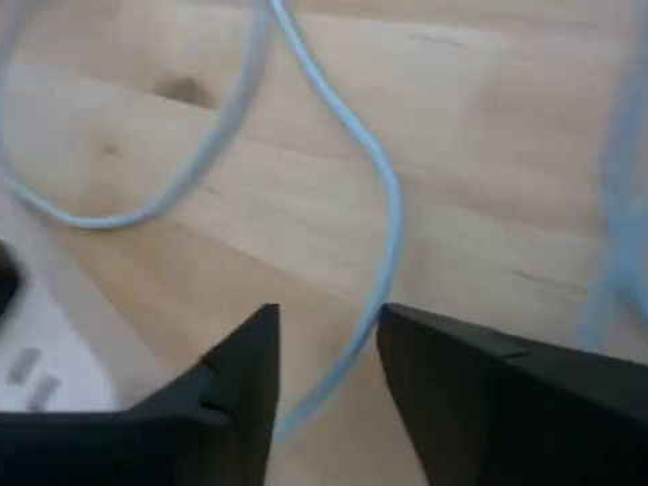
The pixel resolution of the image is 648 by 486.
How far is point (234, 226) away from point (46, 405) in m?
0.101

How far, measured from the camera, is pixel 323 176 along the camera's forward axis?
5.15 inches

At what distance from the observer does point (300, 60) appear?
146 mm

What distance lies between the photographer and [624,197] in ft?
0.324

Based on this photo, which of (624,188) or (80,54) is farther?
(80,54)

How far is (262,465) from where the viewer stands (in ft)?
0.256

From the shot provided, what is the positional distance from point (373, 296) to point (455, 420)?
4.7 centimetres

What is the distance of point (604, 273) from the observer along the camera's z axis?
0.316 feet

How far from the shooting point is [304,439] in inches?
4.43

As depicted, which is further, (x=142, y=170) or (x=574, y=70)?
(x=142, y=170)

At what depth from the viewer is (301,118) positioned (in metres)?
0.139

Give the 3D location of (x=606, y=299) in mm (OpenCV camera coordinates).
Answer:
(58, 12, 95)

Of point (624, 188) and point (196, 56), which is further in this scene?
point (196, 56)

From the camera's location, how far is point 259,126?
0.146 meters

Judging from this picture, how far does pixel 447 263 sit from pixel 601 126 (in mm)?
46

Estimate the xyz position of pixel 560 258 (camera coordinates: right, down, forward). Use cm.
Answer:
(5.2, 0.3, 10.0)

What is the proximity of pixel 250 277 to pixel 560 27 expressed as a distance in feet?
0.346

